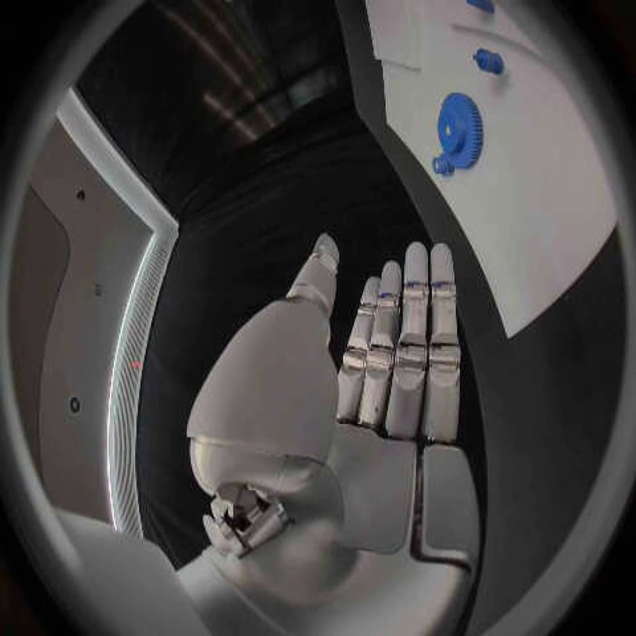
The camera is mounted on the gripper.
- Estimate the camera's range to the spot at [437, 196]. Use m. Round it.
- About 0.19 m
- Compare the depth of the spot at [180, 236] and the spot at [190, 367]; which is closer to the camera?
- The spot at [190, 367]
- the spot at [172, 403] vs the spot at [192, 231], which is further away
- The spot at [192, 231]
- Which of the two, the spot at [273, 219] or the spot at [204, 235], is further from the camera?
- The spot at [204, 235]
